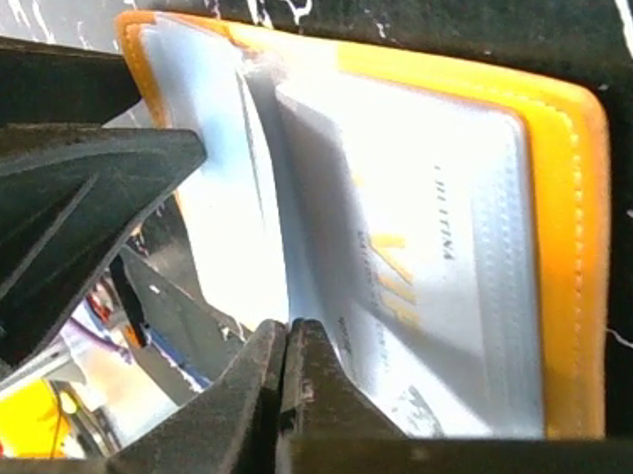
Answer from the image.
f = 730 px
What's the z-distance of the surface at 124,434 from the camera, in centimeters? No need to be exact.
78 centimeters
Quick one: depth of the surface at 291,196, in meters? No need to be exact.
0.17 meters
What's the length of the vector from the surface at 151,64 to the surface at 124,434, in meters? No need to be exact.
0.64 meters
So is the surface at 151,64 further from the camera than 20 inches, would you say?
no
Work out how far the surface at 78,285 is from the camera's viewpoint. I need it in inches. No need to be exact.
8 inches
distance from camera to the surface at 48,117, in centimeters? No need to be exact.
21 centimeters
